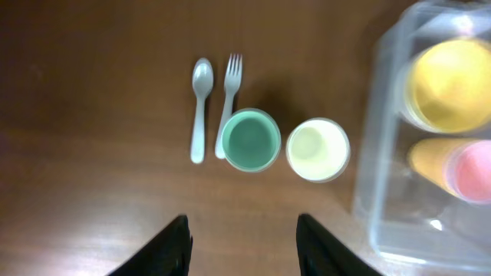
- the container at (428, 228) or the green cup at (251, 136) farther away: container
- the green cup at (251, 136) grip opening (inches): 3.1
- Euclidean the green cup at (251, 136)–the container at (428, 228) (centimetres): 33.6
